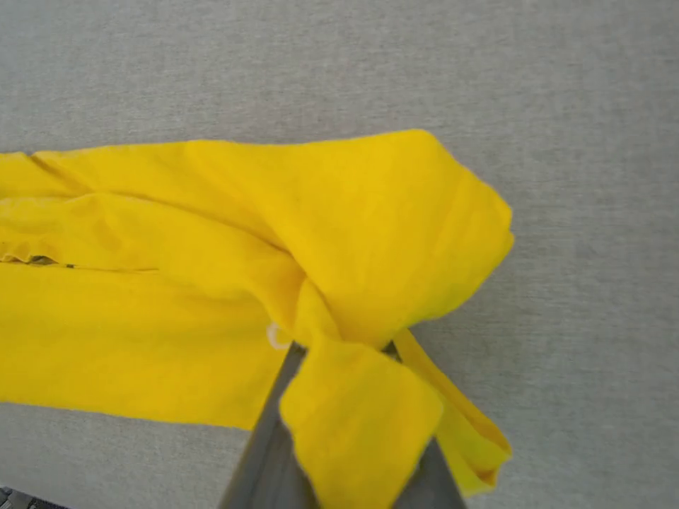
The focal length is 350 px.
- Give me the depth of the surface at (189, 268). I need it in cm. Tell me briefly.
- Roughly 14.2 centimeters from the viewpoint.
- In three-dimensional space, how far apart are the surface at (173, 92) and the surface at (1, 127)? I need it in cm. Answer in a sentence.
- I get 13.4 centimeters.
- Give the depth of the surface at (462, 28) relative to the camera. I need it in cm. Answer in a sentence.
- The surface at (462, 28) sits about 15.2 centimeters away.
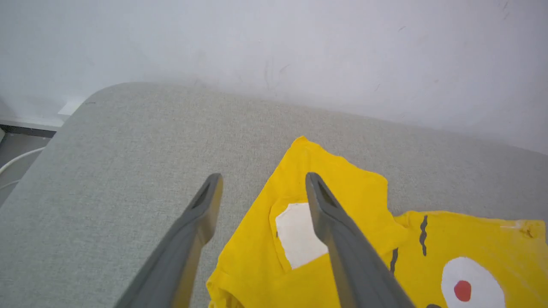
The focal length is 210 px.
- Give me the depth of the surface at (415, 58). I need it in cm. Tell me briefly.
- Roughly 44.8 centimeters from the viewpoint.
- In three-dimensional space, how far apart are the surface at (177, 241) and the surface at (201, 77)? I need it in cm. Answer in a sentence.
- I get 52.4 centimeters.
- Give the depth of the surface at (201, 77) relative to the camera. I need it in cm. Answer in a sentence.
- The surface at (201, 77) sits about 52.3 centimeters away.
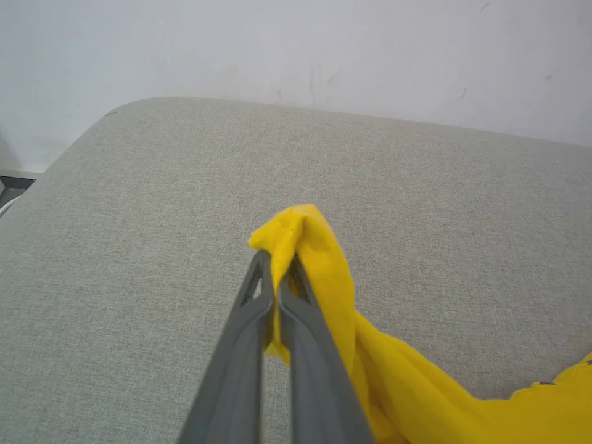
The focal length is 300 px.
- Give me the depth of the surface at (501, 53). I need it in cm. Tell me briefly.
- Roughly 48.7 centimeters from the viewpoint.
- In three-dimensional space, how far apart are the surface at (389, 32) and the surface at (517, 124)? I need it in cm. Answer in a sentence.
- I get 30.9 centimeters.
- Give the depth of the surface at (567, 243) relative to the camera. I need it in cm. Answer in a sentence.
- The surface at (567, 243) sits about 25.2 centimeters away.
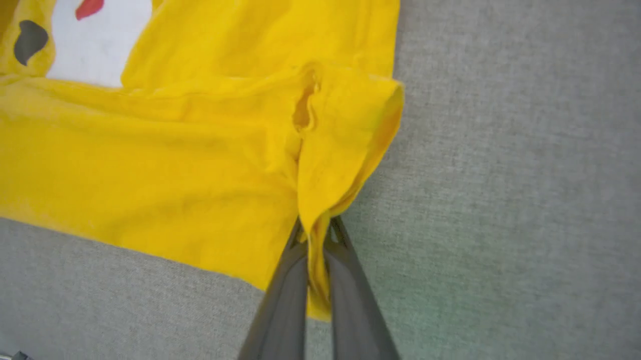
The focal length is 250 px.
- Give me the depth of the surface at (482, 273). I need it in cm. Tell me briefly.
- Roughly 9.6 centimeters from the viewpoint.
- In three-dimensional space, how far apart are the surface at (482, 273) and the surface at (539, 330)? I need it in cm. Answer in a sentence.
- I get 3.0 centimeters.
- Give the depth of the surface at (535, 257) relative to the camera. I need it in cm. Answer in a sentence.
- The surface at (535, 257) sits about 9.3 centimeters away.
